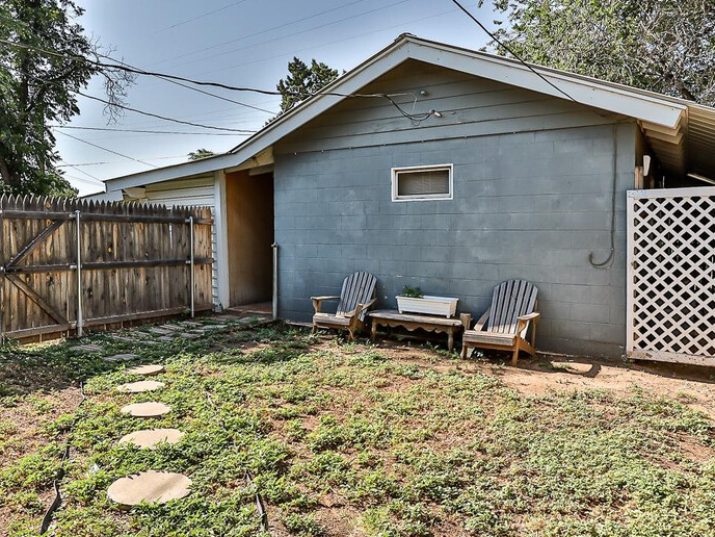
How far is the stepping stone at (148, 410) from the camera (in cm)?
396.9
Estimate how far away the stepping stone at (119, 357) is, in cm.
572.3
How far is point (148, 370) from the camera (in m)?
5.14
